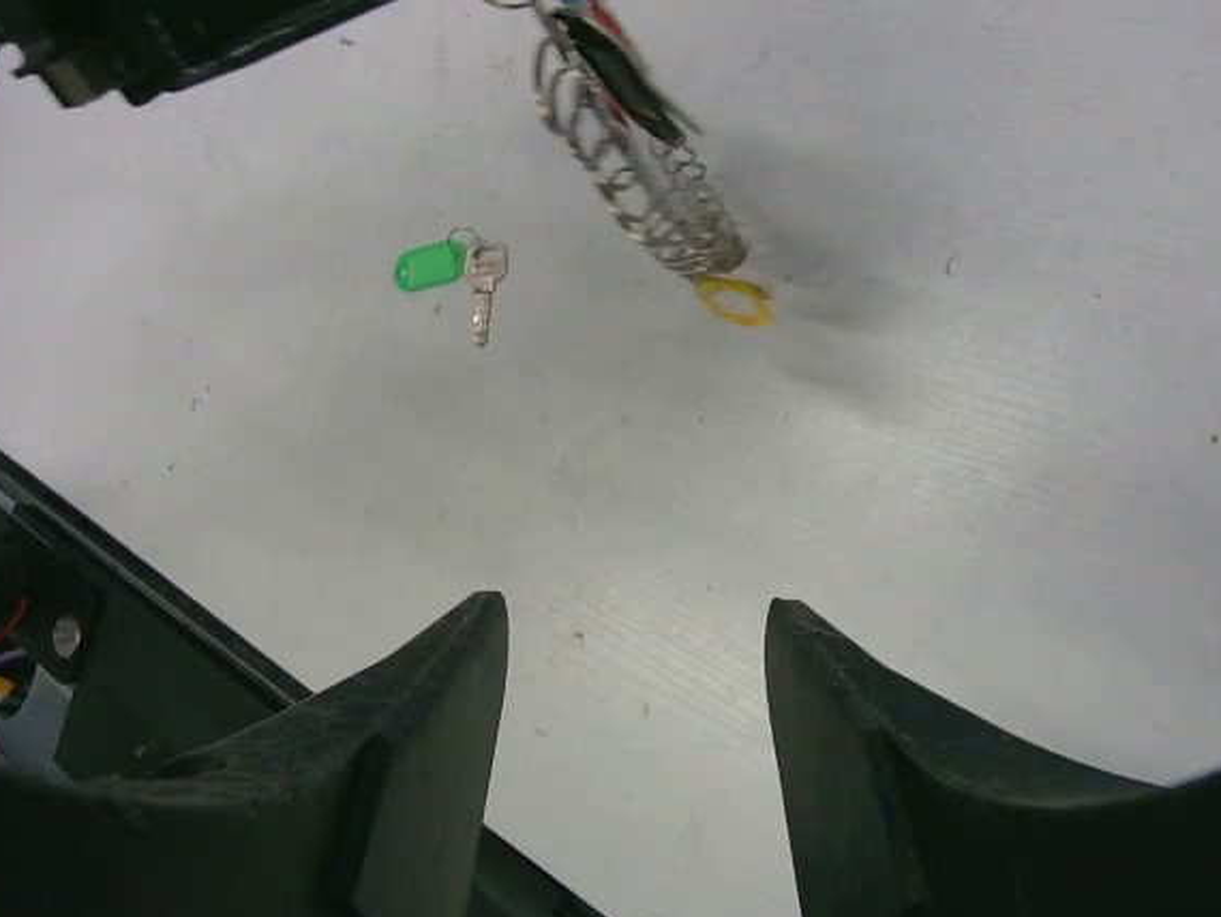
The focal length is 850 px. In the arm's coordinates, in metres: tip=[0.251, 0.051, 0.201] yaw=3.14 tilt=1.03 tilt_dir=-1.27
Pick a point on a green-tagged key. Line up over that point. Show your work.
Green-tagged key: pixel (433, 266)
Going straight down, the gripper lands at: (873, 600)
Offset right in the picture ≈ -0.225 m
Offset up in the picture ≈ 0.173 m
Picture right, in the arm's axes = (cos(yaw), sin(yaw)) = (cos(3.14), sin(3.14)) = (-1.000, 0.002)
Picture up, in the arm's axes = (-sin(yaw), cos(yaw)) = (-0.002, -1.000)
Move = offset right * picture right + offset up * picture up = -0.225 * (-1.000, 0.002) + 0.173 * (-0.002, -1.000) = (0.225, -0.173) m
Goal = tip + move = (0.251, 0.051) + (0.225, -0.173) = (0.476, -0.122) m
Length of the move = sqrt(0.225^2 + (-0.173)^2) = 0.284 m
Lined up before moving (within 0.02 m)? 0.284 >= 0.02, so no
